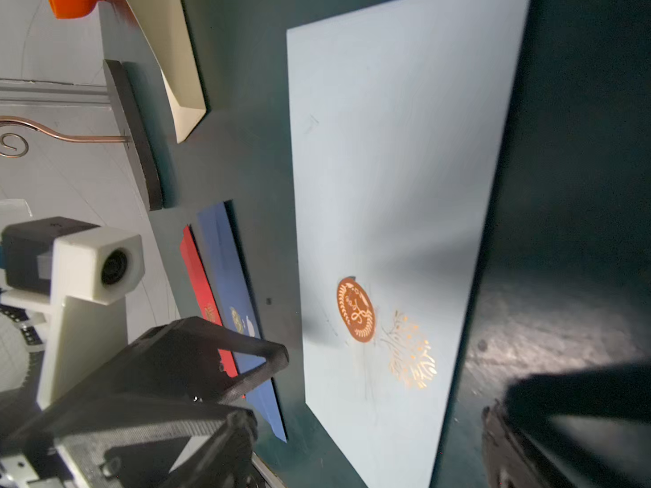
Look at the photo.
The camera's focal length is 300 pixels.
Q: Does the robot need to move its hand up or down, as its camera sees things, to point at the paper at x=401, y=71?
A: up
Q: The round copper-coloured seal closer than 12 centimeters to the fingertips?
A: Yep.
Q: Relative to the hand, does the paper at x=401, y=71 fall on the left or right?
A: right
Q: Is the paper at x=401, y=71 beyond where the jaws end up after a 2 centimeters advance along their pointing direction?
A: Yep.
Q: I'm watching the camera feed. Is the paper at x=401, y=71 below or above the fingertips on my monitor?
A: Above.
